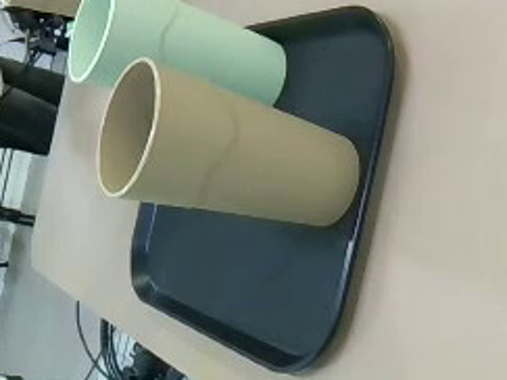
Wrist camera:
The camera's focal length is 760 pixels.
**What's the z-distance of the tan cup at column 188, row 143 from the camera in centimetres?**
42.3

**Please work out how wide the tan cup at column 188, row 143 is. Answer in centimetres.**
7.2

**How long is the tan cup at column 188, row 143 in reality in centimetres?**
16.9

